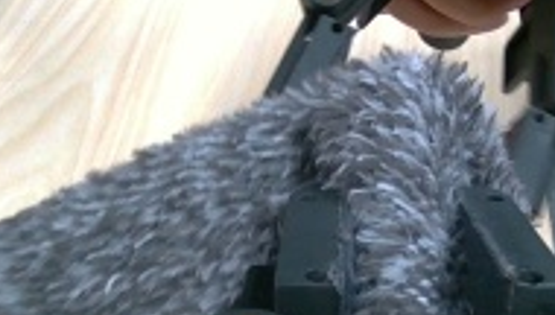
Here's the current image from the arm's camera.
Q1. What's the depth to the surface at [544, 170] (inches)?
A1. About 5.6 in

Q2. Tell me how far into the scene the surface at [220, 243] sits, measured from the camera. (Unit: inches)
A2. About 3.9 in

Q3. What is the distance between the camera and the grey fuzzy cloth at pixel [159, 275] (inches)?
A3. About 3.9 in

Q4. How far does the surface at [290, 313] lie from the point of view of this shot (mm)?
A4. About 76 mm

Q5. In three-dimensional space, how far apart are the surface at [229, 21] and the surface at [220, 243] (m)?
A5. About 0.283 m

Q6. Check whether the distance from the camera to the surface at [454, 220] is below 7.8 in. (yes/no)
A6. Yes

